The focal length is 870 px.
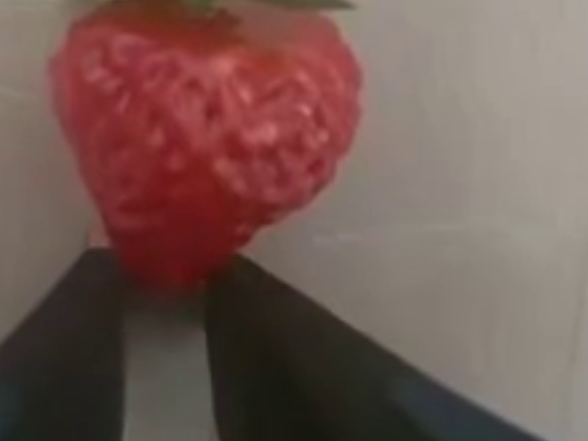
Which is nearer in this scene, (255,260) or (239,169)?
(239,169)

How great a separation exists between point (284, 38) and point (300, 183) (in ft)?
0.050

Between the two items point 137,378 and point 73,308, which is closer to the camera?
point 73,308

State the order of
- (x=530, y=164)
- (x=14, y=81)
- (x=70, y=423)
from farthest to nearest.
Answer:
(x=530, y=164) > (x=14, y=81) > (x=70, y=423)

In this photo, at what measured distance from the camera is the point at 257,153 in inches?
3.33

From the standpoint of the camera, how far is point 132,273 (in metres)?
0.099

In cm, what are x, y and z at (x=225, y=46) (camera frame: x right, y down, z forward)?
(-0.7, -1.7, 8.6)

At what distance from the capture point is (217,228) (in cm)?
8.8

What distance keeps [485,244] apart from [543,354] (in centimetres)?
1.6

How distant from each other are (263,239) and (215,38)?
0.030m

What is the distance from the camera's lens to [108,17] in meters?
0.088

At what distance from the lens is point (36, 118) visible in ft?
0.323

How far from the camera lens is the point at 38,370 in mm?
70

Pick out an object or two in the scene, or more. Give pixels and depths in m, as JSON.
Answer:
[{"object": "strawberry", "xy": [207, 126], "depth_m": 0.083}]

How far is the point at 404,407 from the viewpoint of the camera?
0.071m

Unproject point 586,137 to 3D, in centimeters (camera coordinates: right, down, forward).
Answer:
(3.5, -1.1, 12.0)

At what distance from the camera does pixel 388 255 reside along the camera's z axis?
4.46 inches
